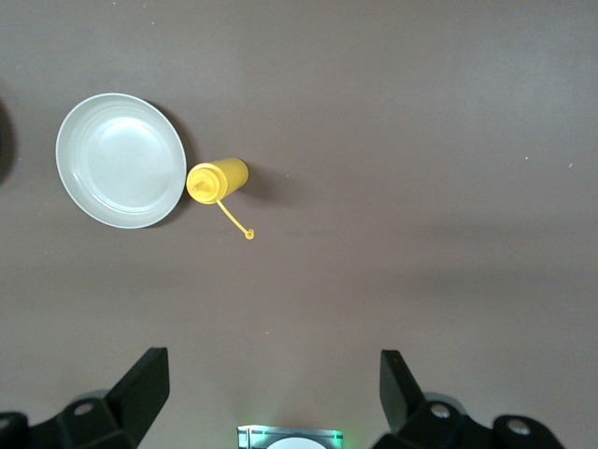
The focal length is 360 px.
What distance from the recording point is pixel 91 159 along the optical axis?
551 millimetres

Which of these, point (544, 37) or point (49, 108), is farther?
point (49, 108)

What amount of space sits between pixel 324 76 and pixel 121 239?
411 millimetres

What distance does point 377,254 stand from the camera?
0.572 m

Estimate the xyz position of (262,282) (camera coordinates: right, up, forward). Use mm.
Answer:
(-64, -92, 594)

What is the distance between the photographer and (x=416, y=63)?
1.641ft

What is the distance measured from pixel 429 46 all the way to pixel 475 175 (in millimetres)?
195

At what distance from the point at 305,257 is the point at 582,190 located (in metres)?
0.426

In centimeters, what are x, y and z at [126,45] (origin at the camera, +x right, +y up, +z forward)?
(-25.1, 26.0, 51.5)

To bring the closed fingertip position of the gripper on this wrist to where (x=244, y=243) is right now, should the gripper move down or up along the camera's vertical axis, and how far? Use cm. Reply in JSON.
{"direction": "up", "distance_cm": 3.2}

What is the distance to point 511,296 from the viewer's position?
22.70 inches

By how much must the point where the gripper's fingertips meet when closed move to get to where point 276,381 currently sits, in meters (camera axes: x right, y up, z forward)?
(-0.034, -0.215, 0.476)

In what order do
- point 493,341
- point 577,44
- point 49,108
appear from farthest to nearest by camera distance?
point 493,341 → point 49,108 → point 577,44

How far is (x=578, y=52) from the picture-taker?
0.487 metres

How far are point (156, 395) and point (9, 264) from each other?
0.647 meters

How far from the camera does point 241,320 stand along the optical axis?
0.614 m

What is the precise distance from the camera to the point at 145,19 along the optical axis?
1.657ft

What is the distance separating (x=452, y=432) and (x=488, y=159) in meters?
0.514

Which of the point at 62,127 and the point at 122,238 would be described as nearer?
the point at 62,127

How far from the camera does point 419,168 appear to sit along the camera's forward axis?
0.536 meters

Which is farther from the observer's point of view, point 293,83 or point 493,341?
point 493,341

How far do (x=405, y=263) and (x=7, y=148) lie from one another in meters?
0.650

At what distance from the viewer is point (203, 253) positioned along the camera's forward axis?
588 millimetres

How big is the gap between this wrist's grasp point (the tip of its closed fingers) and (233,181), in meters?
0.322

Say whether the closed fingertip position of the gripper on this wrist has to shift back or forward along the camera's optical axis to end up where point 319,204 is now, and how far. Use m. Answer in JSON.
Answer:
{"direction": "forward", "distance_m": 0.393}

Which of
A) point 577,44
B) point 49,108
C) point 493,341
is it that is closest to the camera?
point 577,44

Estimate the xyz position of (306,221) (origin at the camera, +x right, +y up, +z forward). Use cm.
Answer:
(0.9, 0.8, 56.4)
